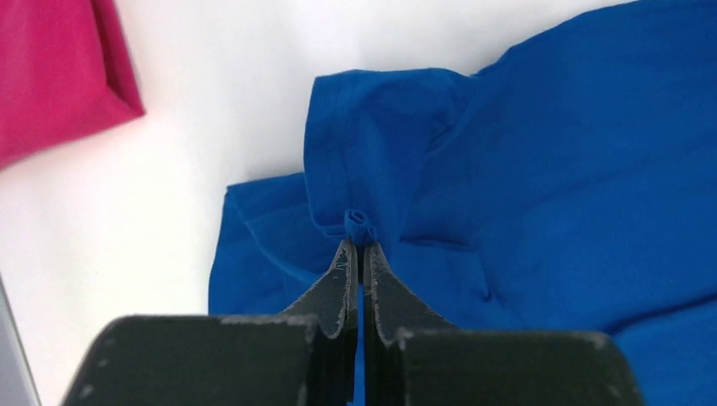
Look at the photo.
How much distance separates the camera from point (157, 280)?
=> 317 mm.
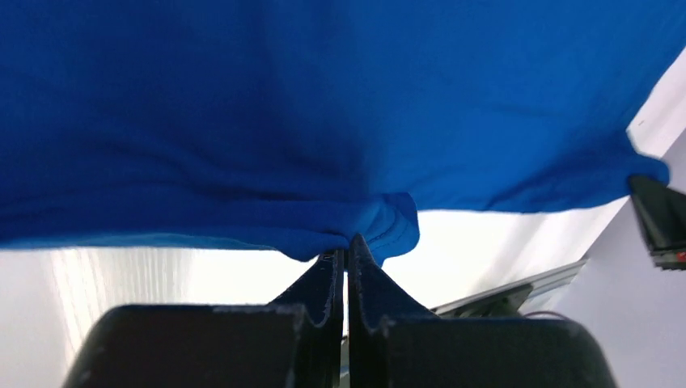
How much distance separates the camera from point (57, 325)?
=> 212 mm.
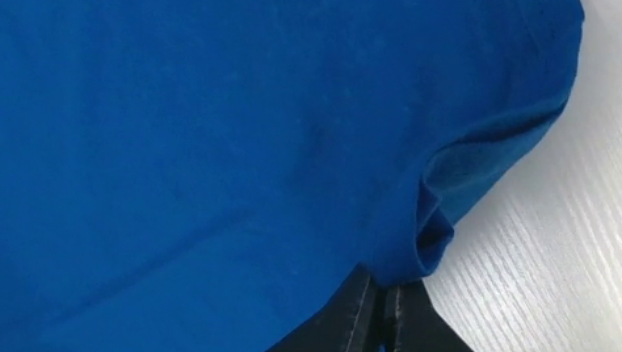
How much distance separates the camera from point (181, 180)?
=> 252 mm.
